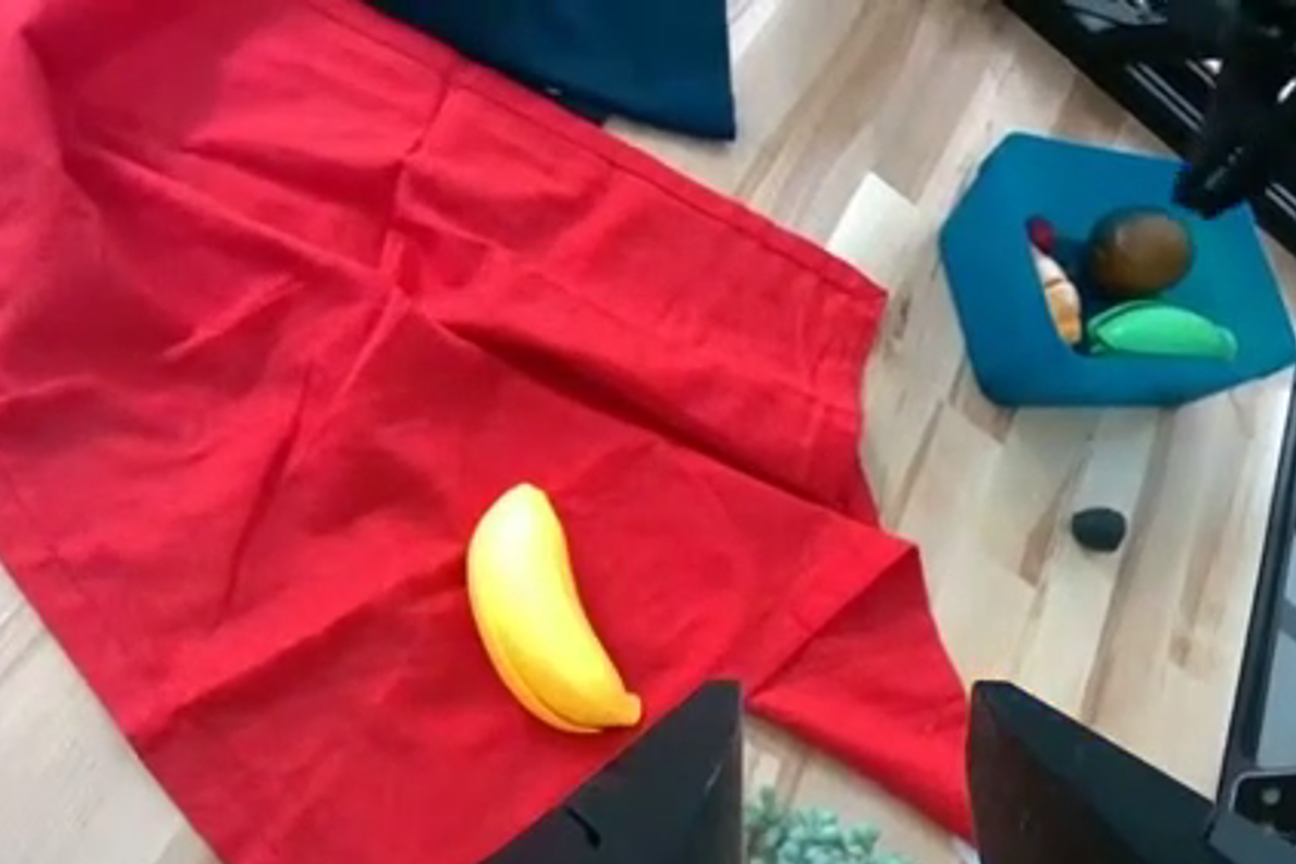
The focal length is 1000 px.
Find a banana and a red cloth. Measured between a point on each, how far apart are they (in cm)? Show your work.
Banana: at (540, 641), depth ≈ 34.8 cm
Red cloth: at (307, 295), depth ≈ 36.6 cm
Gap across the image ≈ 15.6 cm
Depth gap = 36.6 - 34.8 = 1.8 cm
Straight-line distance = sqrt(gap across the image^2 + depth gap^2) = sqrt(15.6^2 + 1.8^2) = 15.7 cm
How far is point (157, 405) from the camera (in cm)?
34.1
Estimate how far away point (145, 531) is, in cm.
32.8
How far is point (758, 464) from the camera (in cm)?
43.2
